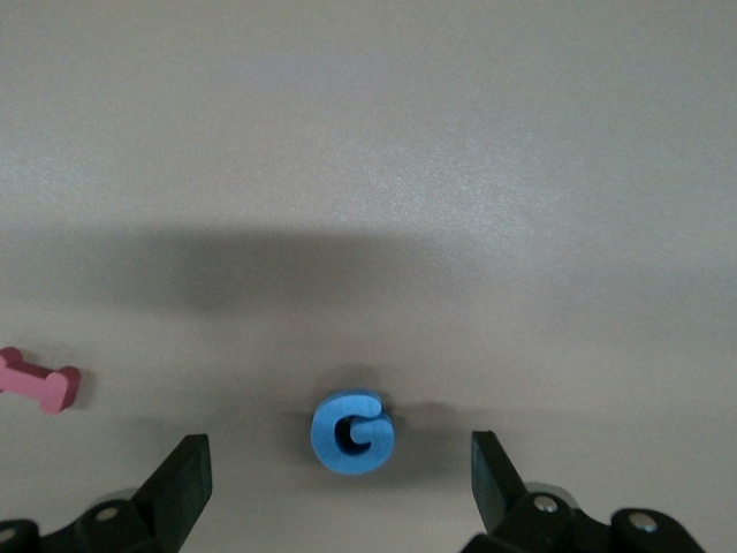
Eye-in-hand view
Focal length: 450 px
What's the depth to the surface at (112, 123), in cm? That's 16 cm.
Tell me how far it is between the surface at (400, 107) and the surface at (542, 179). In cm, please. Around 6 cm.
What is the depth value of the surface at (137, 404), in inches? Looks like 7 in.
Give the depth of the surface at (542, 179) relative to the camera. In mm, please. The depth is 166 mm.
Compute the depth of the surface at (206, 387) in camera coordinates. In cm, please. That's 17 cm.
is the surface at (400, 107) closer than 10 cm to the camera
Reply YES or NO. NO
